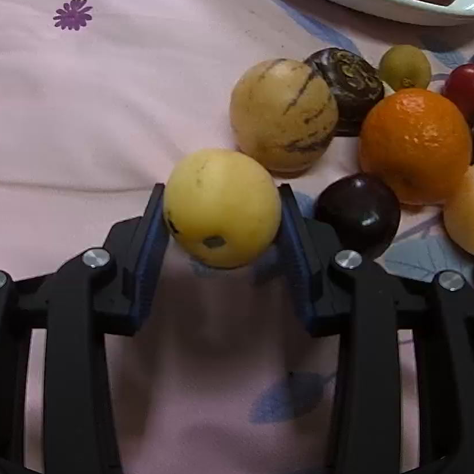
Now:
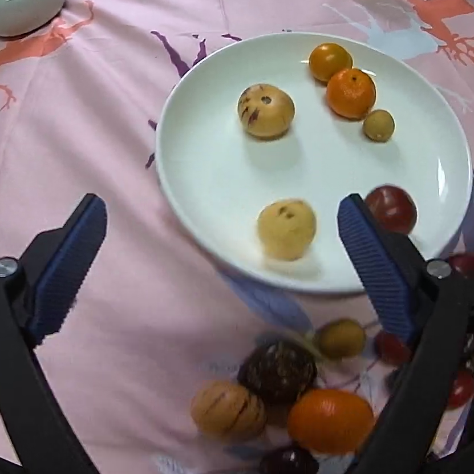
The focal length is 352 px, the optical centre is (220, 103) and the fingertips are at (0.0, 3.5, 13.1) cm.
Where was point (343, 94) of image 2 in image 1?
out of view
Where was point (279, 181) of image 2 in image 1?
out of view
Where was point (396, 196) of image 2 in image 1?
out of view
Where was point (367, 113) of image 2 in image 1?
out of view
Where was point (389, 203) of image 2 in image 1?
out of view
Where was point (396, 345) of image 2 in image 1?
[470, 71]
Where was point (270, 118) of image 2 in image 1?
out of view
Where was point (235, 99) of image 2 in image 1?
out of view
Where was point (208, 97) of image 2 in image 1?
out of view
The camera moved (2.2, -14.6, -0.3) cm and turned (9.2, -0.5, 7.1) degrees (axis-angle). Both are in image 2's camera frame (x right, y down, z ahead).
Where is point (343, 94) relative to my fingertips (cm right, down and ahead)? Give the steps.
Same point in image 1: out of view, so can't triangulate
Depth ≈ 28.9 cm
Right of the camera ≈ 10.6 cm
Down from the camera ≈ -0.7 cm
From the fingertips = (right, down, depth) − fingertips = (10.6, -0.7, 28.9) − (0.0, 3.5, 13.1) = (10.6, -4.2, 15.8) cm
Between the fingers? no
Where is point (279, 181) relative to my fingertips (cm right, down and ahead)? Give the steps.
Same point in image 1: out of view, so can't triangulate
Depth ≈ 26.2 cm
Right of the camera ≈ 4.5 cm
Down from the camera ≈ 6.0 cm
From the fingertips = (right, down, depth) − fingertips = (4.5, 6.0, 26.2) − (0.0, 3.5, 13.1) = (4.5, 2.5, 13.1) cm
Between the fingers? no
